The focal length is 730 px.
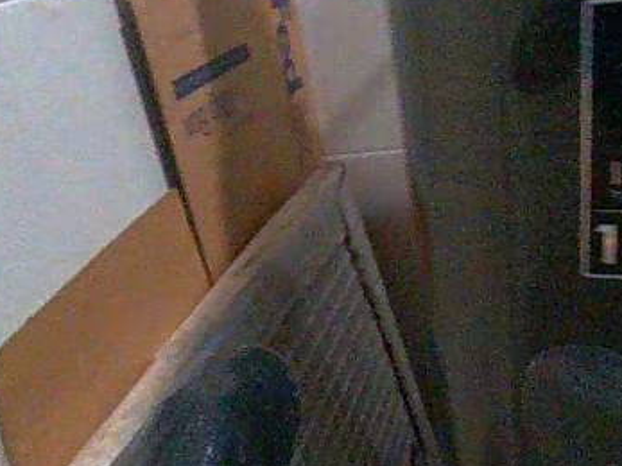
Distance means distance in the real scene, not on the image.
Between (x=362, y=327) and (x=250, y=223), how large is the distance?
192 mm

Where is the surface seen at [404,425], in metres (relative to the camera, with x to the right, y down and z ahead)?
(0.124, 0.252, 0.922)

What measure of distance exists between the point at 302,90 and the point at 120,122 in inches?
15.97

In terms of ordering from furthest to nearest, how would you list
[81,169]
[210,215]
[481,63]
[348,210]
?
1. [348,210]
2. [210,215]
3. [81,169]
4. [481,63]

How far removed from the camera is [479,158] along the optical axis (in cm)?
18.0

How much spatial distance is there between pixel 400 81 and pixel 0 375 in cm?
36.1

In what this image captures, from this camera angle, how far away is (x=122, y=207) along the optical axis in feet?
1.989

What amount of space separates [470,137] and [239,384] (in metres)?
0.113

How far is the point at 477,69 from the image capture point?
170 mm

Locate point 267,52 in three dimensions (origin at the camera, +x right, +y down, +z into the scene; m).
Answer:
(-0.049, -0.214, 0.899)

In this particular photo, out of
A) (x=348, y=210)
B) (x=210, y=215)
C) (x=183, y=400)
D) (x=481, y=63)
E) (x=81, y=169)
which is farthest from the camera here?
(x=348, y=210)

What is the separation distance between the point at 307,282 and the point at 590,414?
2.239 feet

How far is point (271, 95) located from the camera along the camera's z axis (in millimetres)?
892

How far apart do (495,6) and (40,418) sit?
0.417 meters

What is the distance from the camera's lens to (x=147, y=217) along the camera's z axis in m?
0.631

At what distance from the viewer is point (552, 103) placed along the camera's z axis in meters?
0.164

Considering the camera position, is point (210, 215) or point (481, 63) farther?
point (210, 215)

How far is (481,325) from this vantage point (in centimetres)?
20.3

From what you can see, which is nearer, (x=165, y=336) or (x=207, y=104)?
(x=165, y=336)

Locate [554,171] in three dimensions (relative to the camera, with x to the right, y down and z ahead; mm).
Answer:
(58, -15, 170)

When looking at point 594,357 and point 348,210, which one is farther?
point 348,210

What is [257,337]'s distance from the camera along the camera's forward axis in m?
0.647

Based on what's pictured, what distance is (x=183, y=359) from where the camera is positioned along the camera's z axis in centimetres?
57.9
